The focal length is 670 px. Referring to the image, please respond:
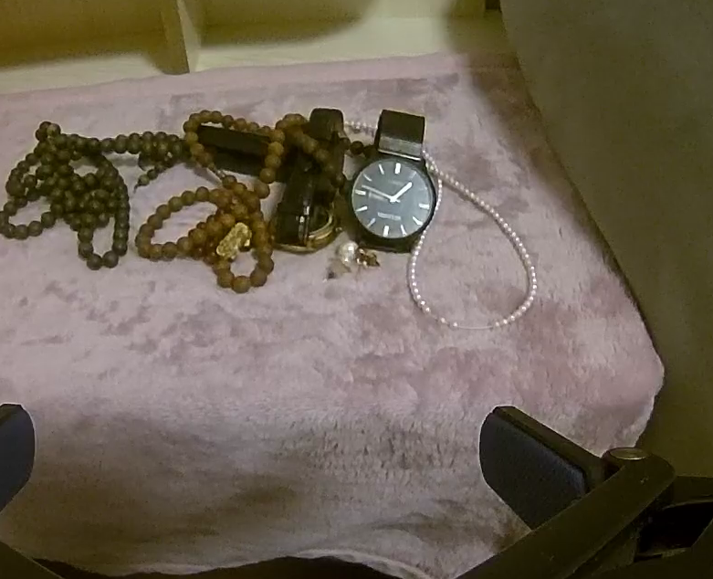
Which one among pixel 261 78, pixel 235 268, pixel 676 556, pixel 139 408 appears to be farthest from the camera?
pixel 261 78

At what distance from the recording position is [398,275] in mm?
321

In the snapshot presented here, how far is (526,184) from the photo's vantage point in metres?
0.36

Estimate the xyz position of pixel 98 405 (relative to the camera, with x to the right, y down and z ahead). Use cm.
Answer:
(-10.9, 5.1, 27.4)

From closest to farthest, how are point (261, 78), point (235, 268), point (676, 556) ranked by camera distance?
point (676, 556)
point (235, 268)
point (261, 78)

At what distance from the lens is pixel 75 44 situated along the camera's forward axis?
493mm

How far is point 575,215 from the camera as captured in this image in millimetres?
347

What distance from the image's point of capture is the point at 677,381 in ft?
0.94

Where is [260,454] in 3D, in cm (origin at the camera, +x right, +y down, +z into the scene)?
(-3.9, 7.0, 28.1)

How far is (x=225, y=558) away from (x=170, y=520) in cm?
3.7

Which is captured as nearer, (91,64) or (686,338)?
(686,338)

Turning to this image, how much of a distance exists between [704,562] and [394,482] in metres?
0.23

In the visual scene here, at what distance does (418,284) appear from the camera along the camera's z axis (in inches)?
12.51

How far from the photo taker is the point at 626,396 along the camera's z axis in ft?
0.94

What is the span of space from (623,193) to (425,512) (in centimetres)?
17.4

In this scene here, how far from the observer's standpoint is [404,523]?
0.30m

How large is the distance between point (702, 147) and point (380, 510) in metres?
0.21

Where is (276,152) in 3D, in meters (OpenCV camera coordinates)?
(-0.040, -0.069, 0.337)

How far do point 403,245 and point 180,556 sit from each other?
0.626 feet

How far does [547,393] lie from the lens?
11.02 inches

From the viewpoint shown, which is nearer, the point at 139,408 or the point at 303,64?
the point at 139,408

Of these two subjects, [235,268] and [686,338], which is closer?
[686,338]

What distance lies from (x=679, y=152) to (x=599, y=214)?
0.222 feet
